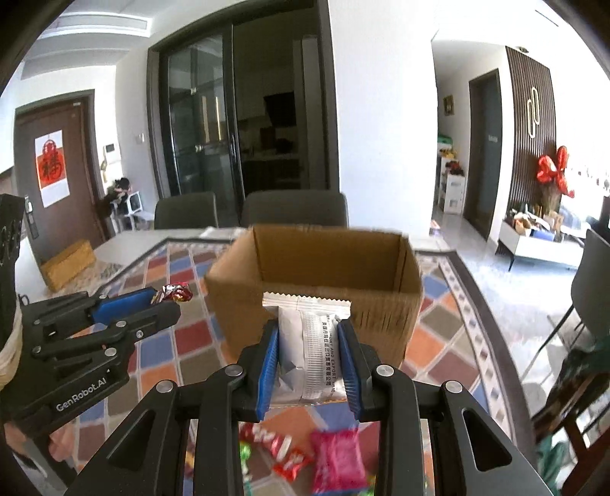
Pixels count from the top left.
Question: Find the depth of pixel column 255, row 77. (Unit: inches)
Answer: Approximately 56.7 inches

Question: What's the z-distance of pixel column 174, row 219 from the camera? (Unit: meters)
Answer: Approximately 0.937 meters

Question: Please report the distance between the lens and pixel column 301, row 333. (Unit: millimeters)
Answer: Approximately 106 millimeters

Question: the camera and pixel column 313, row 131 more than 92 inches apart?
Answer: No

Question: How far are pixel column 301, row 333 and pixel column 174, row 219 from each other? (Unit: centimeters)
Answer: Approximately 105.4 centimeters

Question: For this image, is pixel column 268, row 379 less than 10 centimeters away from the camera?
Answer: Yes

